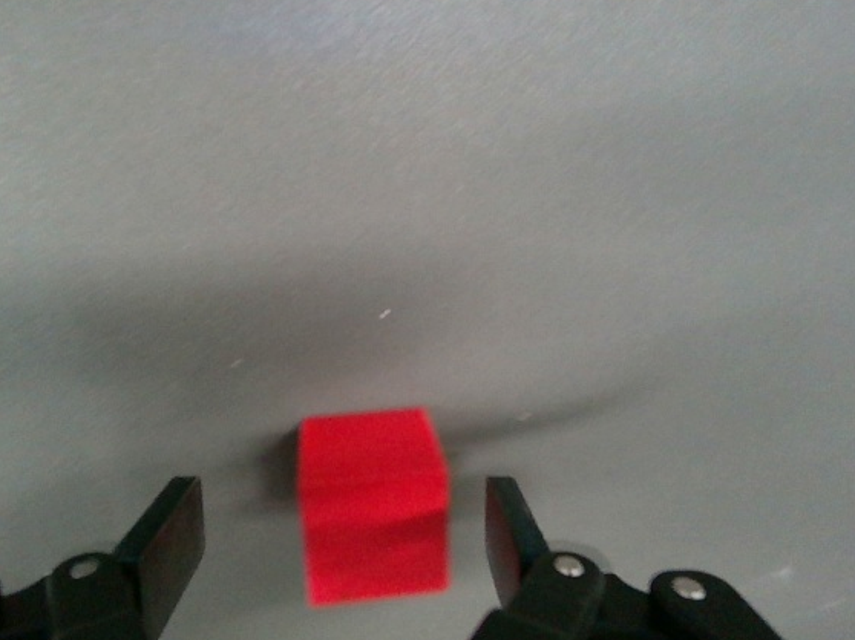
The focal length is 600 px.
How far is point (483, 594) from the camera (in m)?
0.184
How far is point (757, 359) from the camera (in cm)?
17.6
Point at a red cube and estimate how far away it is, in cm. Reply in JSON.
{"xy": [371, 467], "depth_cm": 14.1}
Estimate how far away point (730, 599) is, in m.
0.097
